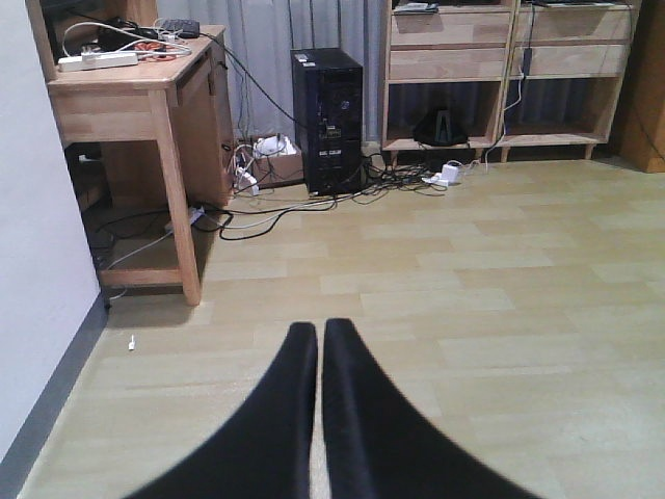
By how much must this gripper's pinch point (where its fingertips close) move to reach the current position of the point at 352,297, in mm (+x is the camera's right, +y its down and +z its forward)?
(103, 202, 1577)

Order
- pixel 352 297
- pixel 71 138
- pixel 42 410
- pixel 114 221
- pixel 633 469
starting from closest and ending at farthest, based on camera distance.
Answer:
pixel 633 469
pixel 42 410
pixel 71 138
pixel 352 297
pixel 114 221

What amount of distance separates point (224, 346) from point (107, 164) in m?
1.163

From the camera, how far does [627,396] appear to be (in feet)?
4.256

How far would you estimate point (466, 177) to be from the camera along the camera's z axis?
2607 millimetres

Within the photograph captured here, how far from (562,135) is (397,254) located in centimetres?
142.4

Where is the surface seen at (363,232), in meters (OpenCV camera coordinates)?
(0.171, 0.020, 2.106)

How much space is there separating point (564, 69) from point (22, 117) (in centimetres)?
234.4

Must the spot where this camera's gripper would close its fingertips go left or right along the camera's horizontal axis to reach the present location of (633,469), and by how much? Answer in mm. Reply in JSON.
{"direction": "right", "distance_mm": 672}

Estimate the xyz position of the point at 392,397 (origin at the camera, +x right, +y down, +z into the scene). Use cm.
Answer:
(1.2, 2.8, 8.5)

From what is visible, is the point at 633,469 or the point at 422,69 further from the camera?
the point at 422,69

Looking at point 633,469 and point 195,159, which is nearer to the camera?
point 633,469

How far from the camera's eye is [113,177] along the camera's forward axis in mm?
2264

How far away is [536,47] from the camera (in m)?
2.454

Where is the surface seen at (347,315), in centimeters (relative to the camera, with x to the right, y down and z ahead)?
(8.2, 27.6, 161.1)

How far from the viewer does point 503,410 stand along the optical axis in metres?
1.268

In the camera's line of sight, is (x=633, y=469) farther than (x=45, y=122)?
No

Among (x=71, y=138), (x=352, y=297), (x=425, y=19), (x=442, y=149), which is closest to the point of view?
(x=71, y=138)

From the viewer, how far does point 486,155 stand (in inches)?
107.98

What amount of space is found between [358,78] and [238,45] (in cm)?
91.1

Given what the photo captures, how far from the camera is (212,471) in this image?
6.3 centimetres

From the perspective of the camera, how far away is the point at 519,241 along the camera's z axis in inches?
79.10

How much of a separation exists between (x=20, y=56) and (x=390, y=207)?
1534 millimetres

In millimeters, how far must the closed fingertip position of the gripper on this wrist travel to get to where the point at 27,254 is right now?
1248

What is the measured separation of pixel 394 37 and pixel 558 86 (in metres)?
1.120

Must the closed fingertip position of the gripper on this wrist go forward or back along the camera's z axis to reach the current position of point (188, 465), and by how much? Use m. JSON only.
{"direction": "back", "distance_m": 0.057}

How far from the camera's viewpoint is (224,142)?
234.6cm
